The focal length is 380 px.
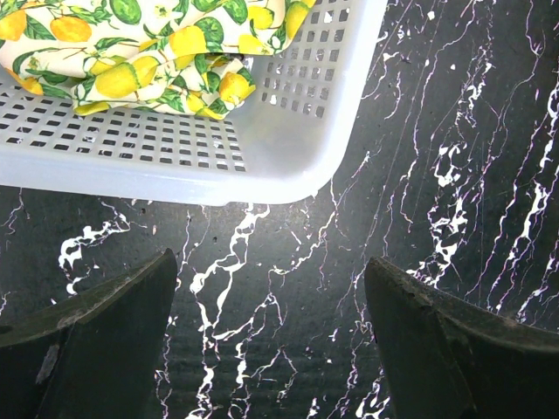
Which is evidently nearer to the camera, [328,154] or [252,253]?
[328,154]

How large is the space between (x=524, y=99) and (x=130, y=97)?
0.354m

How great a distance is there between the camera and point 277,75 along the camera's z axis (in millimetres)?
255

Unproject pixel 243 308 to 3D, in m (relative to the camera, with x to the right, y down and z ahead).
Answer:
(-0.035, 0.094, 0.357)

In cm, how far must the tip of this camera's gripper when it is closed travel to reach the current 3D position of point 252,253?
19.3

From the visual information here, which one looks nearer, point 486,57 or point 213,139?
point 213,139

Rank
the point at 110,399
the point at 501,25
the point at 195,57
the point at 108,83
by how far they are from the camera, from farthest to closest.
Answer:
the point at 501,25 > the point at 195,57 > the point at 108,83 > the point at 110,399

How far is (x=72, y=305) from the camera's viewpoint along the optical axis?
88 mm

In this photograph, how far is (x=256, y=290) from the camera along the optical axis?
0.354 metres

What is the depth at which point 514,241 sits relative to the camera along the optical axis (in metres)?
0.423

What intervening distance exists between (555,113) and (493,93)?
82 millimetres

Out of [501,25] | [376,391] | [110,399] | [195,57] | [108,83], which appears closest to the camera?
[110,399]

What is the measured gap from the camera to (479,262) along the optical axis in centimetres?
42.0

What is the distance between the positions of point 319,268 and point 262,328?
82 millimetres

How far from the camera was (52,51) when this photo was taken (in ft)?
0.684

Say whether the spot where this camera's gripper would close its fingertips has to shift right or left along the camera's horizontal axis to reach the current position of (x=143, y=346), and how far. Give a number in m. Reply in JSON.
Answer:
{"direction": "left", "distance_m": 0.036}

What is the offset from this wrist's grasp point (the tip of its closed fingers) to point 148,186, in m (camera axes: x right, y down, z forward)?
(-0.062, -0.031, 0.040)

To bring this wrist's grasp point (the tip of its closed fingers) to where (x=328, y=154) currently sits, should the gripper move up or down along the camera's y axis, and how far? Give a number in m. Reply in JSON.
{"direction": "up", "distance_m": 0.049}

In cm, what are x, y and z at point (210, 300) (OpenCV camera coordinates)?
(-6.4, 8.4, 34.5)

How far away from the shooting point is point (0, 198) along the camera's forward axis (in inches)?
10.57

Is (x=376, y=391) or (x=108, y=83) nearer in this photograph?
(x=108, y=83)

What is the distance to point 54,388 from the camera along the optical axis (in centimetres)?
6.6

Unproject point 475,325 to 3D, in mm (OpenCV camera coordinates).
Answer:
(40, 24, 78)

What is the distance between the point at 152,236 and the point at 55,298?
9.5 cm

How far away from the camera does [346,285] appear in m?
0.381

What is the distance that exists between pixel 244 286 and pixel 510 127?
0.979 feet

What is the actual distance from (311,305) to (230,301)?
8.3 cm
